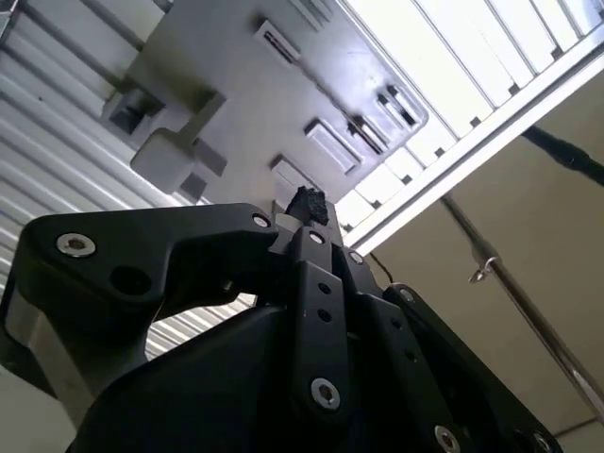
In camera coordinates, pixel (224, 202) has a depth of 38.3 cm.
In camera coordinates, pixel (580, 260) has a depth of 140.2 cm.
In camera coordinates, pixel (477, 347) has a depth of 170.8 cm.
